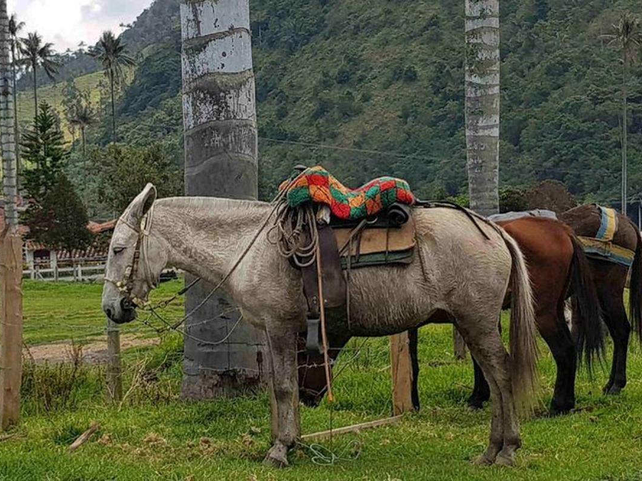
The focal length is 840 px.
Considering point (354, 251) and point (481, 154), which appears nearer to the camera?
point (354, 251)

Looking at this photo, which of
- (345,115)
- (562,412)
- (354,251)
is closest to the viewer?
(354,251)

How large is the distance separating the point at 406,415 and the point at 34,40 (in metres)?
66.2

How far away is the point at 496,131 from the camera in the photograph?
9.69 meters

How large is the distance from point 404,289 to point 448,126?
61949 mm

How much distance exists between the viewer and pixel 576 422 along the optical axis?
694cm

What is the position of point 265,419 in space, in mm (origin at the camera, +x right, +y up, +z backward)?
(-449, -1457, -6814)

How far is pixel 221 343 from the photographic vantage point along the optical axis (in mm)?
7382

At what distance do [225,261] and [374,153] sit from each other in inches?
2357

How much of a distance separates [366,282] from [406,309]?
320 millimetres

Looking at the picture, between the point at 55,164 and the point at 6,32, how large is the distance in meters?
36.6

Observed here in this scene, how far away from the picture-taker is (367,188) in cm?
560

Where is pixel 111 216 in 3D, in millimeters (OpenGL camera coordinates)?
(-15985, 1814, -64189)

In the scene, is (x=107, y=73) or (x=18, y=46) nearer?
(x=18, y=46)

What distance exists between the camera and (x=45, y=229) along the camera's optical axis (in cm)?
3792

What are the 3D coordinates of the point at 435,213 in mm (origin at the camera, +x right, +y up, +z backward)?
(792, 184, -5782)

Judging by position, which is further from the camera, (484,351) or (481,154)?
(481,154)

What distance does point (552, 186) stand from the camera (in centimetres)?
2238

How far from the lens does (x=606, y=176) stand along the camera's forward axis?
2202 inches

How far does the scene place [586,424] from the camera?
22.5 feet

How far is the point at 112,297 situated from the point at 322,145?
2510 inches

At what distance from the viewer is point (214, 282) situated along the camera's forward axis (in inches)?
228

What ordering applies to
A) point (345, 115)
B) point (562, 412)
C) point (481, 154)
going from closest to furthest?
1. point (562, 412)
2. point (481, 154)
3. point (345, 115)
